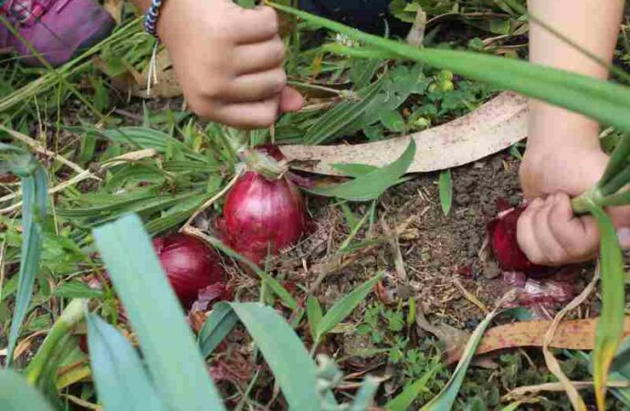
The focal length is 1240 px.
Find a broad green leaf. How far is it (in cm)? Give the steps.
Position in the image: (371, 180)
Edges: (314, 194), (414, 155)
Size in the image = √((414 − 314)² + (194 − 155)²) = 107 px
Physical size ≈ 7.1 cm
Distance from the camera = focal length × physical size / size in the image = 1240 × 7.1 / 107 = 82.3 cm
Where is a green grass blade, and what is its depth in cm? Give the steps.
Position in the image: (28, 248)
Edges: (10, 365), (39, 166)
Size in the image = √((39 − 10)² + (365 − 166)²) = 201 px
Physical size ≈ 10.8 cm
Distance from the camera = focal length × physical size / size in the image = 1240 × 10.8 / 201 = 66.6 cm
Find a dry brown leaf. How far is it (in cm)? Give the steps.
Position in the image: (430, 142)
Edges: (295, 166), (525, 122)
Size in the image = √((525 − 295)² + (166 − 122)²) = 234 px
Physical size ≈ 16.3 cm
Distance from the camera = focal length × physical size / size in the image = 1240 × 16.3 / 234 = 86.4 cm
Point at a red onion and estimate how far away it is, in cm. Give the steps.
Position in the image: (262, 213)
Edges: (250, 259), (278, 150)
Size in the image = √((278 − 250)² + (259 − 150)²) = 113 px
Physical size ≈ 7.2 cm
Distance from the camera = focal length × physical size / size in the image = 1240 × 7.2 / 113 = 79.0 cm
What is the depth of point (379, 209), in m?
0.84
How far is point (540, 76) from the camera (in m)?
0.51
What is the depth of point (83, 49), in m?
1.02
